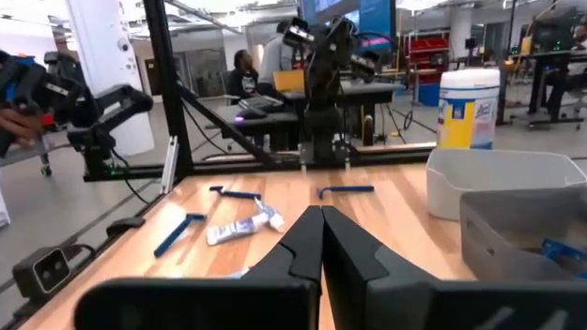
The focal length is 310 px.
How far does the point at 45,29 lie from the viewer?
442.9cm

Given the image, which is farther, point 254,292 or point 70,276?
point 70,276

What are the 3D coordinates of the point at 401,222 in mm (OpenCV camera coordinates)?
(172, 92, 486)

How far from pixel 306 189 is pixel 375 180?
152mm

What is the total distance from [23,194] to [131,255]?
3.590 m

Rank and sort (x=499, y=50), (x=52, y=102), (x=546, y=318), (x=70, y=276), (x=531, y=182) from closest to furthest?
(x=546, y=318) → (x=70, y=276) → (x=531, y=182) → (x=52, y=102) → (x=499, y=50)

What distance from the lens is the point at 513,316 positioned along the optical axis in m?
0.035

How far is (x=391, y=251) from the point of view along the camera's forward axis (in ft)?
0.233

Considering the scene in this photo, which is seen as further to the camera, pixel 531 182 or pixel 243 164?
pixel 243 164

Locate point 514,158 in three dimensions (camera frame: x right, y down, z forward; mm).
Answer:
(383, -10, 526)

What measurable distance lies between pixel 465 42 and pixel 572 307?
5.733 m

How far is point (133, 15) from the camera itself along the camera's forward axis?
166.07 inches

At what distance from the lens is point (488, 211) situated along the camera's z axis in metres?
0.386

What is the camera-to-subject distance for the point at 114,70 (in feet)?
11.686

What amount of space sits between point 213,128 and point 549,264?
68.3cm

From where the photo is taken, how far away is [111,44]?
349.4 cm

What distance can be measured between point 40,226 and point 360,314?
3023 mm

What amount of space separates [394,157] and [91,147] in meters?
0.769

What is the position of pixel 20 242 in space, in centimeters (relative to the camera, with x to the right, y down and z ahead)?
(-192.5, 54.6, 211.9)

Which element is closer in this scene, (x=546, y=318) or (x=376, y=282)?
(x=546, y=318)

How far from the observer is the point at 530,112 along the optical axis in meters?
4.115

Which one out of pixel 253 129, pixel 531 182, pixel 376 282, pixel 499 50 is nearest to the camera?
pixel 376 282

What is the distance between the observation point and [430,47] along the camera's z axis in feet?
15.971
